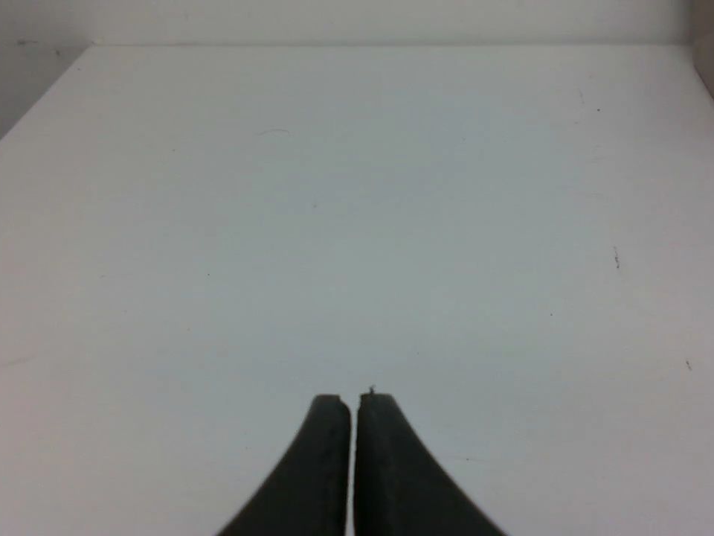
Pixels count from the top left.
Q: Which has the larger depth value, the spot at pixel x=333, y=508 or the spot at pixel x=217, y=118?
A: the spot at pixel x=217, y=118
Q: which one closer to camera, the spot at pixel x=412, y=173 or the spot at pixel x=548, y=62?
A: the spot at pixel x=412, y=173
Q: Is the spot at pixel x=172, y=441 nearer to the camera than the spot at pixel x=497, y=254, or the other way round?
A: the spot at pixel x=172, y=441
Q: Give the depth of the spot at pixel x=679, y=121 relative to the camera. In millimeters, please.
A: approximately 455 millimeters
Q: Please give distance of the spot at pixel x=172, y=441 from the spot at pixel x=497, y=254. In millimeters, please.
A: approximately 190 millimeters
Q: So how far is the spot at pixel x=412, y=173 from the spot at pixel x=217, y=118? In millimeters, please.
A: approximately 156 millimeters
